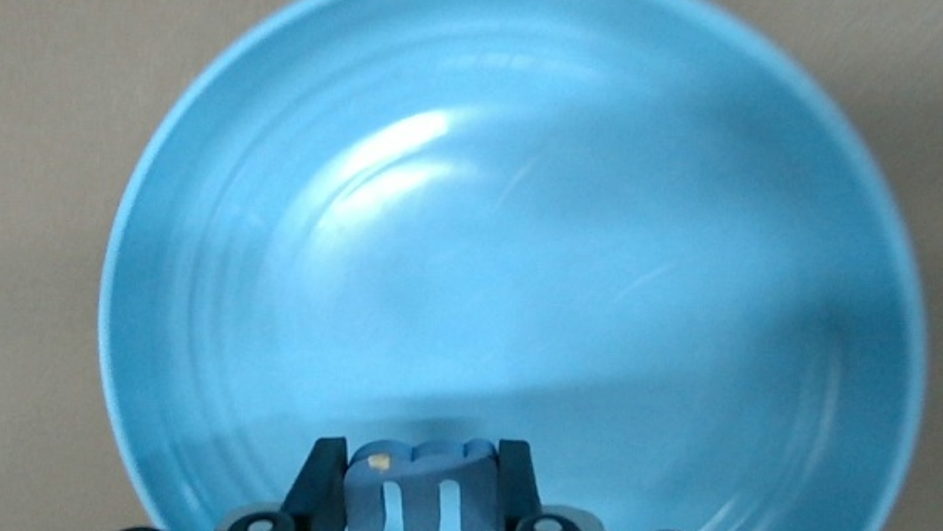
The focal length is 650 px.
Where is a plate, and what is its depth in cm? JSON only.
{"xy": [506, 215], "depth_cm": 17.2}
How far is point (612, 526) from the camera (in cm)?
18.4
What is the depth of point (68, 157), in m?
0.188
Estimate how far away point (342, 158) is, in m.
0.173
